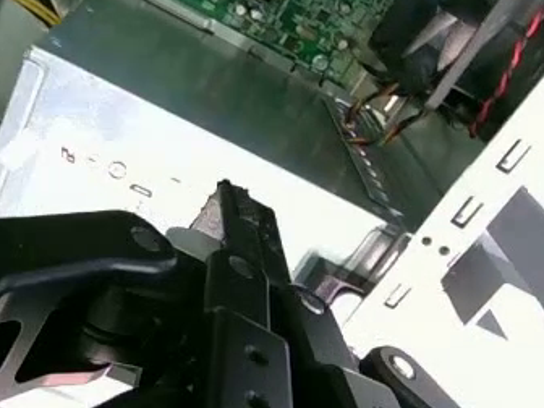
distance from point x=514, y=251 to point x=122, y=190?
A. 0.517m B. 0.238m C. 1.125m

B. 0.238m

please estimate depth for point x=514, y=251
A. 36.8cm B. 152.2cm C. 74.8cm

A. 36.8cm

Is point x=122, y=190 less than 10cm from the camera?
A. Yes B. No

B. No

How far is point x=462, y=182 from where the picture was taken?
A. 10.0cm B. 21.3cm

B. 21.3cm

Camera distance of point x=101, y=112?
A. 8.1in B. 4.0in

A. 8.1in

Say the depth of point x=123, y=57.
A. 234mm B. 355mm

A. 234mm

